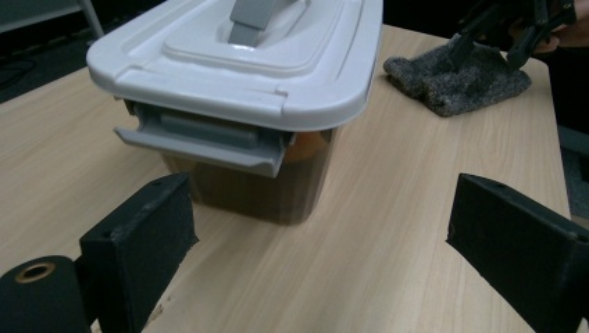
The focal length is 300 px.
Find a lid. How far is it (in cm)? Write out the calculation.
Pixel: (286, 82)
Opposite edges: (88, 65), (372, 65)
Size in the image = 372 - 88 = 284 px
Physical size ≈ 16.0 cm
Depth = focal length × physical size / size in the image = 300 × 16.0 / 284 = 16.9 cm
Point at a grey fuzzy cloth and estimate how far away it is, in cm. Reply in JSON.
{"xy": [454, 92], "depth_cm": 38.6}
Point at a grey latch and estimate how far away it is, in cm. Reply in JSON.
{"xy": [250, 17], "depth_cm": 18.9}
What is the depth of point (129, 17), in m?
2.293
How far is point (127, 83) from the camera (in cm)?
15.8
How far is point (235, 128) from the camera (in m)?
0.163
